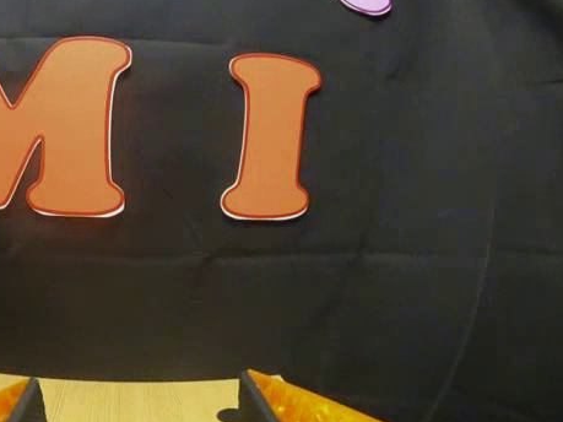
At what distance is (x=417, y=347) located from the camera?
0.847 meters

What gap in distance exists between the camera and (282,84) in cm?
61.8

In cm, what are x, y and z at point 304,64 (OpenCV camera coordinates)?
(5.7, -27.6, 63.0)

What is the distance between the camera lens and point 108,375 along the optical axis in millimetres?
619

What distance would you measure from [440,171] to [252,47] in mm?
474

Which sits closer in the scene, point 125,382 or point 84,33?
point 84,33

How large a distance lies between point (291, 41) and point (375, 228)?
0.408 metres

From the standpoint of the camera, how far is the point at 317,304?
2.412 feet

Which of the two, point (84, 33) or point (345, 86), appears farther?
point (345, 86)

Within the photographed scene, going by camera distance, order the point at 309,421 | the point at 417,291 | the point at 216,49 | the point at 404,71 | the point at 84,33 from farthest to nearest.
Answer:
the point at 417,291
the point at 404,71
the point at 216,49
the point at 84,33
the point at 309,421

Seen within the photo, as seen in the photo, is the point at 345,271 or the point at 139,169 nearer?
the point at 139,169

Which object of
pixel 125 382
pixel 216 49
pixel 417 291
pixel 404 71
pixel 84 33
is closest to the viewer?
pixel 84 33

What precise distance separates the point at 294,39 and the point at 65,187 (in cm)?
47.4

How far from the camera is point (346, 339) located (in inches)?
30.84

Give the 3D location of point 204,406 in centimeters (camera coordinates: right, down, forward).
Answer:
(-10.5, 39.2, 60.8)

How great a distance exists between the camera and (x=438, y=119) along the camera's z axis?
0.763 m

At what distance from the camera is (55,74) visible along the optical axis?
1.551ft

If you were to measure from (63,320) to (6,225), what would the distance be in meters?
0.213

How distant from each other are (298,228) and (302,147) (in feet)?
0.506

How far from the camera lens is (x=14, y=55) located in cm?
44.6

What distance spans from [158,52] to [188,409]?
0.675 m

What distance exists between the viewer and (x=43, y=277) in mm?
528

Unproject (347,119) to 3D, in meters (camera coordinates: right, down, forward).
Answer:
(0.128, -0.178, 0.681)
